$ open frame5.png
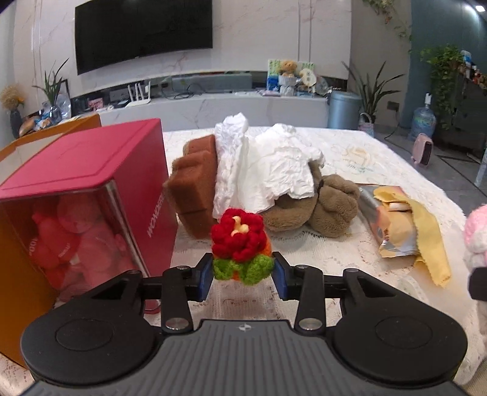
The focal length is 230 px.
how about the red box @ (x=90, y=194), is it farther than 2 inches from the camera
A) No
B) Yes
B
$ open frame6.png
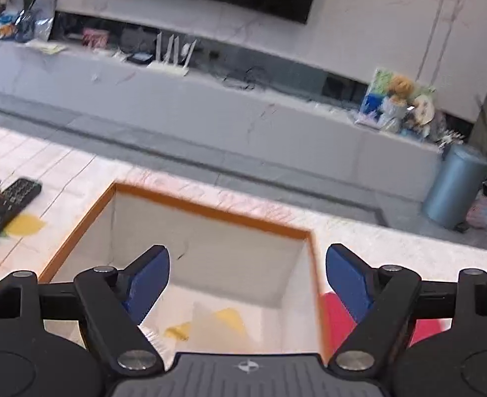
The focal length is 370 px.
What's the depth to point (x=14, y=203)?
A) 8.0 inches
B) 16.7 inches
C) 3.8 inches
B
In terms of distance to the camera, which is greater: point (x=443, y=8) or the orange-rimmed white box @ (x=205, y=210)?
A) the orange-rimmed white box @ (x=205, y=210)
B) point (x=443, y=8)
B
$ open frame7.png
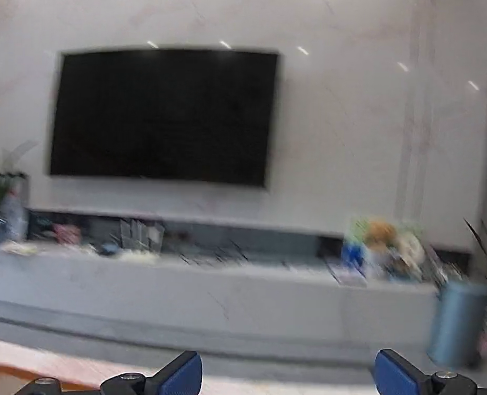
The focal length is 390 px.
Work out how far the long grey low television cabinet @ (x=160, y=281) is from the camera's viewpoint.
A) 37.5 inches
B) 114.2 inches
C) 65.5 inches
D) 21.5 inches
C
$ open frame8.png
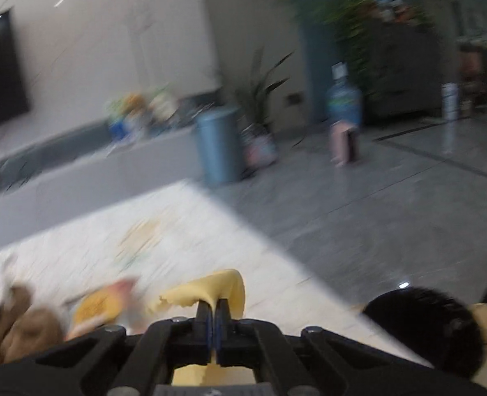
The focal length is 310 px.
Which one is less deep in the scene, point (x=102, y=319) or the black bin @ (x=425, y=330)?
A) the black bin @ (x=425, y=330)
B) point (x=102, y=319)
B
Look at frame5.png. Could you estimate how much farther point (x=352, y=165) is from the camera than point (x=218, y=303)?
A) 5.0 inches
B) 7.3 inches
B
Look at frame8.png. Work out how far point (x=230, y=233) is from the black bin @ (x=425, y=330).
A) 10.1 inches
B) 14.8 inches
B
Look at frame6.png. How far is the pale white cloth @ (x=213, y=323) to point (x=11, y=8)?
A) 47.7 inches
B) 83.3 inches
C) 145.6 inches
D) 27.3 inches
B
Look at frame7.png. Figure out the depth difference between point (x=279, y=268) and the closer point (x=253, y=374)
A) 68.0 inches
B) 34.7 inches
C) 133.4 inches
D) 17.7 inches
D
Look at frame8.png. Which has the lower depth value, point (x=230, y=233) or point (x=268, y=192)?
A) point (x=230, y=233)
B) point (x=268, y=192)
A
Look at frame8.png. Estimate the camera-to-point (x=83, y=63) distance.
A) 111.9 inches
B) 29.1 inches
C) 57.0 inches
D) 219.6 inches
C
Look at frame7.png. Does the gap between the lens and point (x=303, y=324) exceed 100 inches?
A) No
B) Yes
A
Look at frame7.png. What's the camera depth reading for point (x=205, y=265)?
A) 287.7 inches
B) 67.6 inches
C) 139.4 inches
B
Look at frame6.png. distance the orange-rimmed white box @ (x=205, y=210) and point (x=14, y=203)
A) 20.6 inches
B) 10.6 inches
B
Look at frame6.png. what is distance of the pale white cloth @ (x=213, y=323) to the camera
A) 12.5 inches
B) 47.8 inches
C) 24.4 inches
A
